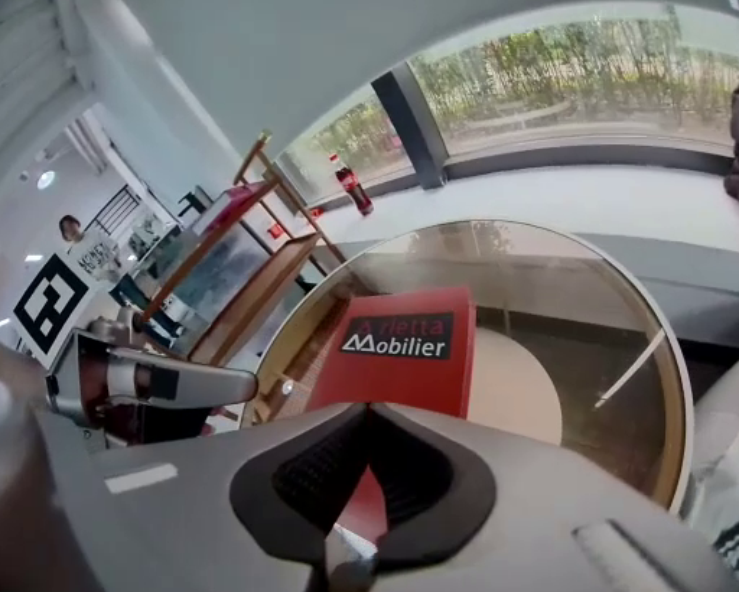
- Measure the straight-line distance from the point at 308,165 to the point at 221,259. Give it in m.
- It comes to 0.676m.
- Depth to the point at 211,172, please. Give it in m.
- Maybe 0.920m.
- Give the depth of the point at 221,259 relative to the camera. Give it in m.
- About 1.018m.
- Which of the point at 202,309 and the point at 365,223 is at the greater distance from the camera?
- That's the point at 202,309.
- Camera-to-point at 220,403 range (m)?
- Depth: 0.117m.
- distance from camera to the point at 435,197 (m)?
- Somewhere near 0.615m.
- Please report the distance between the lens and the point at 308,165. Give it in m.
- Depth: 1.027m.
